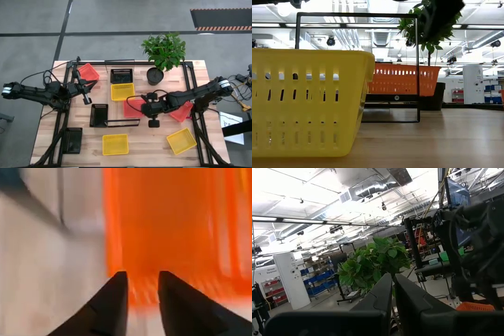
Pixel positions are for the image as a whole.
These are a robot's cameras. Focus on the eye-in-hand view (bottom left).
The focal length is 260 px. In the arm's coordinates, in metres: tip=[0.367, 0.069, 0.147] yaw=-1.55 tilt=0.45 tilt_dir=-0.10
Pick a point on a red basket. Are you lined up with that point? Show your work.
Red basket: pixel (180, 188)
Spot straight below the gripper: (126, 274)
Gap right in the image ≈ 0.046 m
Gap up in the image ≈ 0.079 m
Image right, in the arm's axes = (cos(yaw), sin(yaw)) = (cos(-1.55), sin(-1.55)) = (0.021, -1.000)
Image up, in the arm's axes = (-sin(yaw), cos(yaw)) = (1.000, 0.021)
Move = gap right × image right + gap up × image up = 0.046 × (0.021, -1.000) + 0.079 × (1.000, 0.021) = (0.080, -0.044) m
Goal = tip + move = (0.367, 0.069) + (0.080, -0.044) = (0.447, 0.025) m
Distance to move = √(0.080² + (-0.044)²) = 0.091 m
Lined up (within 0.02 m)? 0.091 ≥ 0.02, so no
